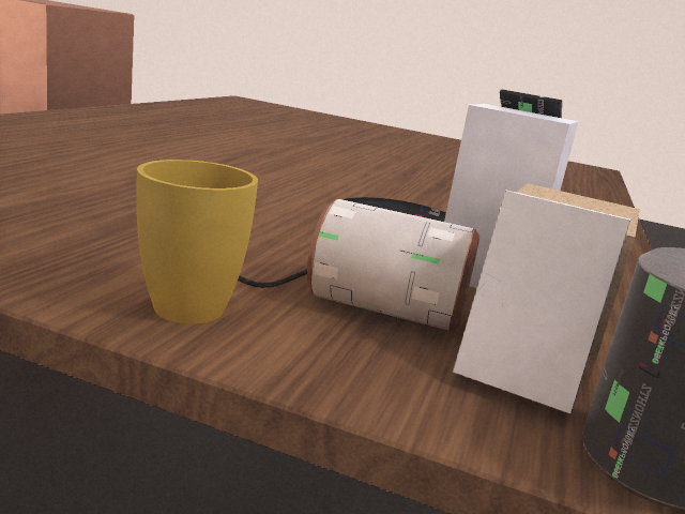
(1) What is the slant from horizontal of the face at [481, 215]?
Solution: 90 degrees.
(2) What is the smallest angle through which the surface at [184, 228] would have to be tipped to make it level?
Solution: 87 degrees.
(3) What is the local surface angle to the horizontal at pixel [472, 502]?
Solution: 90 degrees.
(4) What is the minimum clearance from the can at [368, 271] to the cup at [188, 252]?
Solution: 1.8 inches.
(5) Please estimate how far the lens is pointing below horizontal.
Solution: 19 degrees.
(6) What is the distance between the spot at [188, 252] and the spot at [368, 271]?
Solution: 4.8 inches.
